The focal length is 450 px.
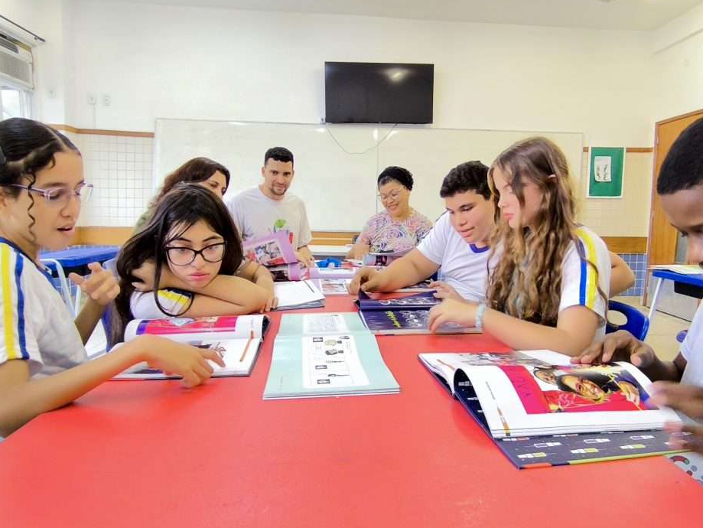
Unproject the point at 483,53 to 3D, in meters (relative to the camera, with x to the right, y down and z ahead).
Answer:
(1.40, -2.23, 4.54)

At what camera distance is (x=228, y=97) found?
14.9ft

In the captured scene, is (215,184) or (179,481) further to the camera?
(215,184)

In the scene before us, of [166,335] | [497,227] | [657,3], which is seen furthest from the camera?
[657,3]

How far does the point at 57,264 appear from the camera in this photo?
2.72 m

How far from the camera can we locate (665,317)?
161 inches

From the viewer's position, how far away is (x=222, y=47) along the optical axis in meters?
4.48

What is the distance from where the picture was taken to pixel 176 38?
4437 millimetres

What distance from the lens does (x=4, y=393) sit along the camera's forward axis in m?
0.75

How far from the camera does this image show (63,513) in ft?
1.62

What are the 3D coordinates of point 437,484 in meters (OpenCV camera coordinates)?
(0.10, 0.26, 0.53)

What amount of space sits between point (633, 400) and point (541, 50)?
16.0ft

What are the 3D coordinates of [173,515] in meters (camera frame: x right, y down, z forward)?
(-0.18, 0.26, 0.49)

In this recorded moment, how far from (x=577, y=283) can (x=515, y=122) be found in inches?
161

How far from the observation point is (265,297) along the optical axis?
56.0 inches

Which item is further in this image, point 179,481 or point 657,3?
point 657,3

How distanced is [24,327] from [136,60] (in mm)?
4484

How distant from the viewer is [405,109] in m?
4.52

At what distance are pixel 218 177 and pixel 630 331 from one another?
1.92 meters

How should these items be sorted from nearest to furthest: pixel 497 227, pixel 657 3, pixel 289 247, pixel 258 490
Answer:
pixel 258 490 → pixel 497 227 → pixel 289 247 → pixel 657 3

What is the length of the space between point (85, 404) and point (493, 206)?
144cm

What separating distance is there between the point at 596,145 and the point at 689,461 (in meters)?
4.83

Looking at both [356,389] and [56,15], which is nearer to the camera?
[356,389]
